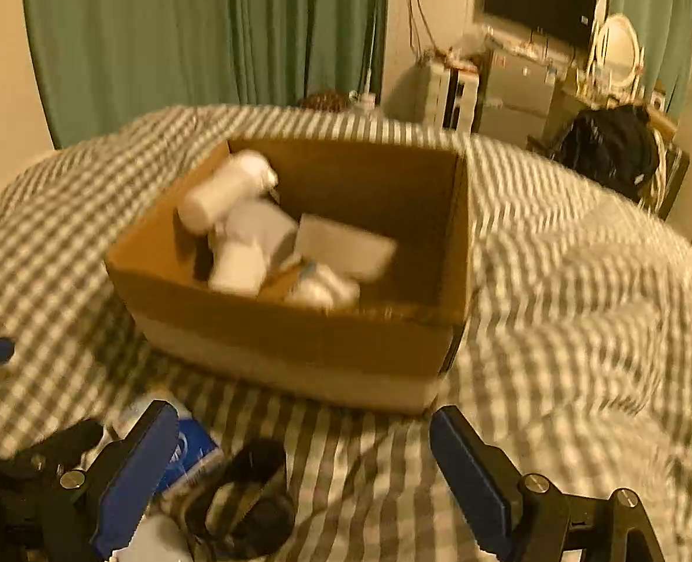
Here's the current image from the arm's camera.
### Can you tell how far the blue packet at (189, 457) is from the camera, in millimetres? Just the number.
190

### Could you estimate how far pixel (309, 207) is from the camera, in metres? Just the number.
0.343

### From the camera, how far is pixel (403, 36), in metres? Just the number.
1.784

